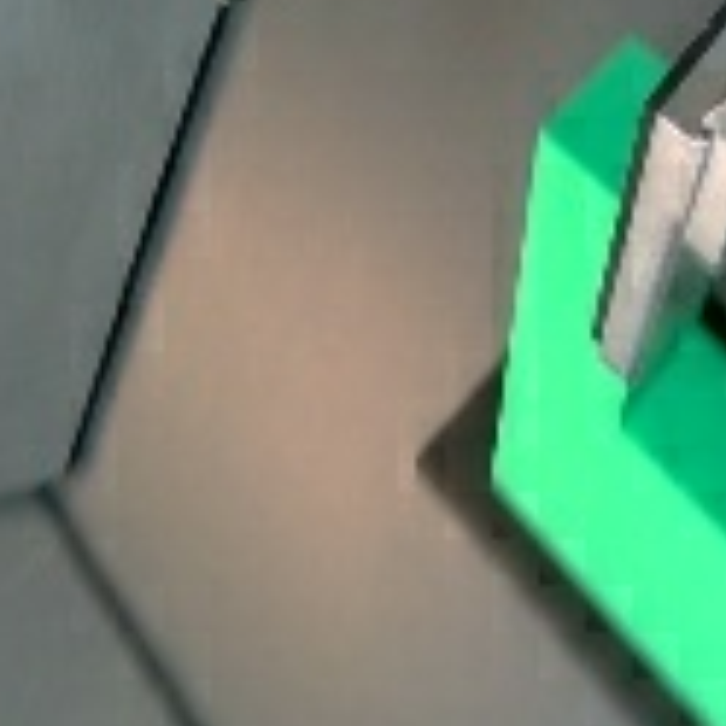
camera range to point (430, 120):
29.2 cm.
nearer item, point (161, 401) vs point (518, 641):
Point (518, 641).
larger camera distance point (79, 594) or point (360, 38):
Point (79, 594).
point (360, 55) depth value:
30.6 cm.
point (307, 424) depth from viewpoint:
32.7 cm.
